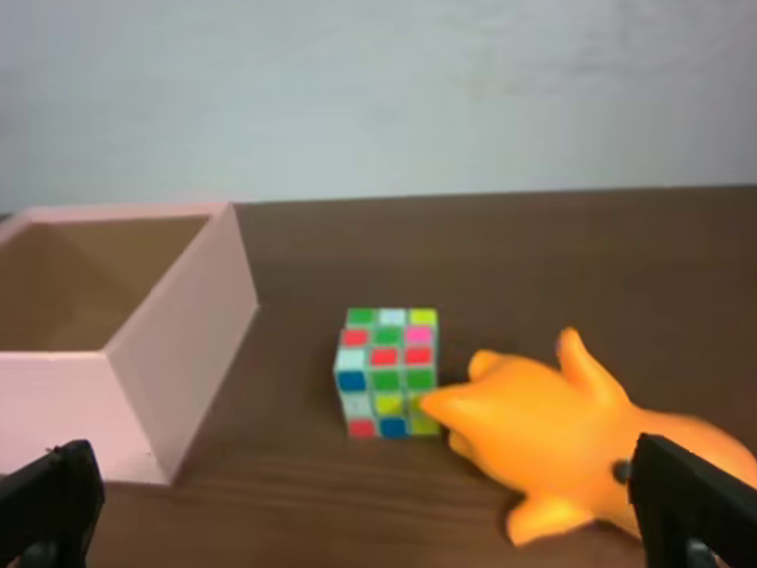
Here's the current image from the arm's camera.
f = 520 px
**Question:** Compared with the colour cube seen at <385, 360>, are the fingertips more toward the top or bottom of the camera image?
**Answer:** The fingertips are closer to the bottom edge than the colour cube seen at <385, 360>.

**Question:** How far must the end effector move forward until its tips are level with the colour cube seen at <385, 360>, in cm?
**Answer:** 17.8 centimeters along the approach axis.

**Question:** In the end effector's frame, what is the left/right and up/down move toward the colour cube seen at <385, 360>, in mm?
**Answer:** Shift 18 millimeters to the right and 94 millimeters down.

